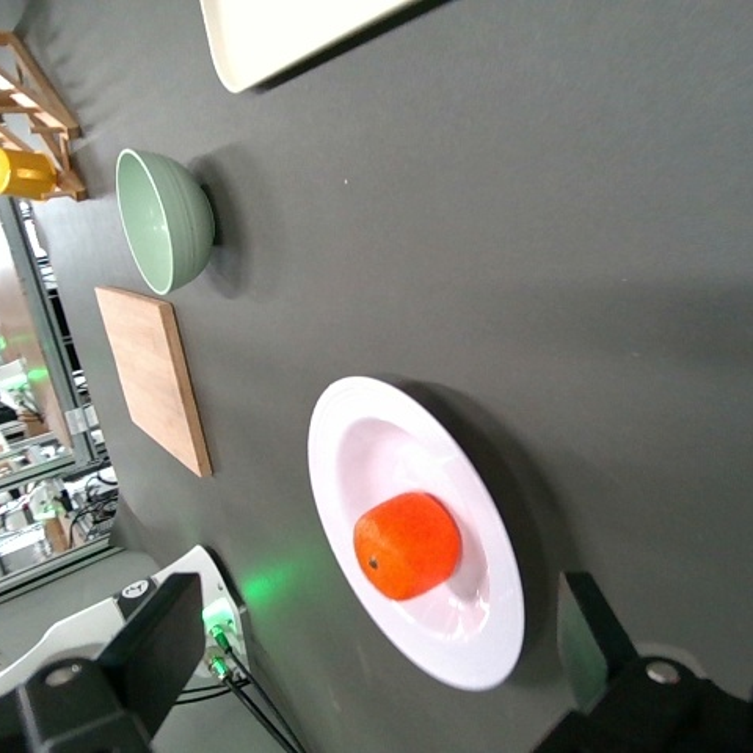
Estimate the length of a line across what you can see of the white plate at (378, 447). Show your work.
True size ≈ 21.3 cm
Opposite edges: (339, 380), (492, 686)
Size in pixels = √((492 - 339)² + (686 - 380)²) = 342 px
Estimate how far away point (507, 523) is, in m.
0.36
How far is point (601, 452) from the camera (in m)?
0.30
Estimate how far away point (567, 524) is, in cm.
32.7
